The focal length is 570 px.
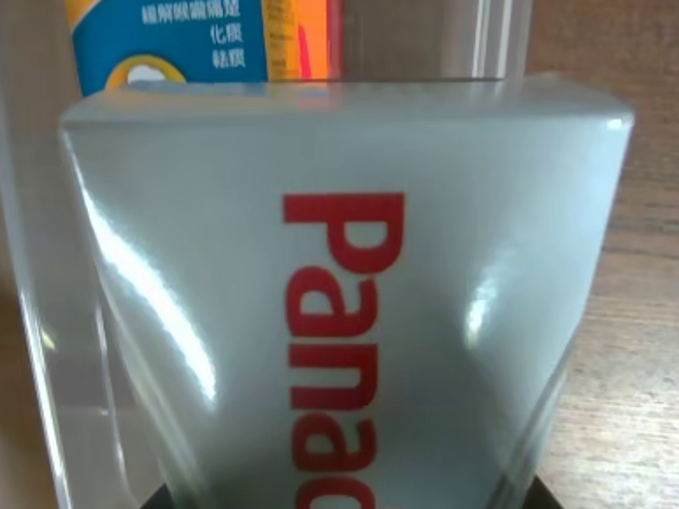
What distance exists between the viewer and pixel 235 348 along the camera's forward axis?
62 mm

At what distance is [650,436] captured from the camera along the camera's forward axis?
26.2 cm

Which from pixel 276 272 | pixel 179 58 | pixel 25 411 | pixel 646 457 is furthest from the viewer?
pixel 25 411

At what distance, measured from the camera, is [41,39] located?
0.790 feet

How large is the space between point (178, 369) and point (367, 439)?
2.3cm

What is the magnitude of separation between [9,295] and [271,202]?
0.896 ft

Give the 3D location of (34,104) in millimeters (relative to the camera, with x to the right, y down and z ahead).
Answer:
(-135, -67, 249)

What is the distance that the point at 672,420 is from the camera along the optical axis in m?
0.258

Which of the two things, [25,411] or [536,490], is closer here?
[536,490]

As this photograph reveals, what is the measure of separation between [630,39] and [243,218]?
21.3 centimetres

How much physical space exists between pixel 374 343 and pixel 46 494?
1.075 ft

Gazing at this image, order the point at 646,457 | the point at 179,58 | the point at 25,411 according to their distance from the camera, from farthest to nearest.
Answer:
the point at 25,411 > the point at 646,457 > the point at 179,58

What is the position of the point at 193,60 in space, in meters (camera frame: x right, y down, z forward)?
(-0.039, -0.051, 0.151)

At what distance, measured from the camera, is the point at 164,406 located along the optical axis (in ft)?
0.213

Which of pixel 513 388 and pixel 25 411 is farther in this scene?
pixel 25 411

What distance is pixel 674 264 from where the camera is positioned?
239 mm

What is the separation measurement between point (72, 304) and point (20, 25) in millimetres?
128

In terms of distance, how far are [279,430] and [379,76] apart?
0.189m

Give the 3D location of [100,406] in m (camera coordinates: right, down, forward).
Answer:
(-0.125, 0.079, 0.290)

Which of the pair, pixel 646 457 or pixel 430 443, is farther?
pixel 646 457

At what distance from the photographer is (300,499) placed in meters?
0.068

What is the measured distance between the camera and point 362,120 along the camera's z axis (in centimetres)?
5.4

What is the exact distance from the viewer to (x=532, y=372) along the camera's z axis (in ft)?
0.206
